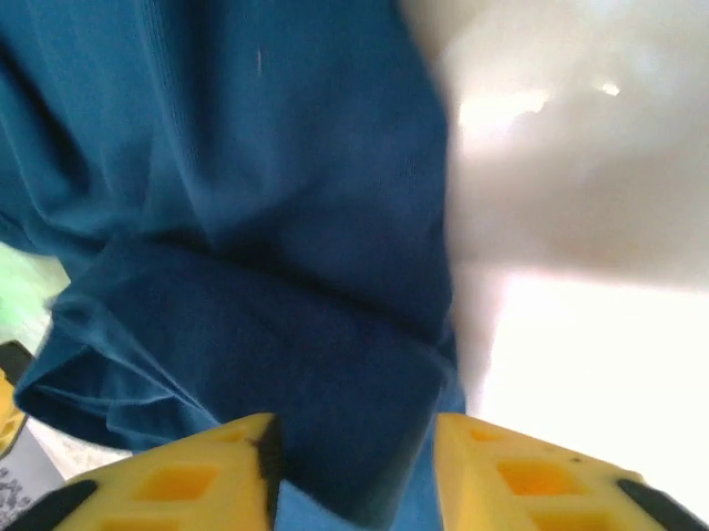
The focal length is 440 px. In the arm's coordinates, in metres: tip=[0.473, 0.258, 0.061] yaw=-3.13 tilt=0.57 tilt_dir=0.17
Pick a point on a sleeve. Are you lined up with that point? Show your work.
Sleeve: at (332, 376)
Where the gripper would land: (389, 391)
Error right in the picture ≈ -0.013 m
Error up in the picture ≈ 0.001 m
Picture right, in the arm's axes = (cos(yaw), sin(yaw)) = (cos(-3.13), sin(-3.13)) = (-1.000, -0.012)
Picture up, in the arm's axes = (-sin(yaw), cos(yaw)) = (0.012, -1.000)
Move = error right × picture right + error up × picture up = -0.013 × (-1.000, -0.012) + 0.001 × (0.012, -1.000) = (0.013, -0.001) m
Target = tip + move = (0.473, 0.258) + (0.013, -0.001) = (0.486, 0.257) m
Distance to move = √(0.013² + (-0.001)²) = 0.013 m
Lined up (within 0.02 m)? 0.013 < 0.02, so yes
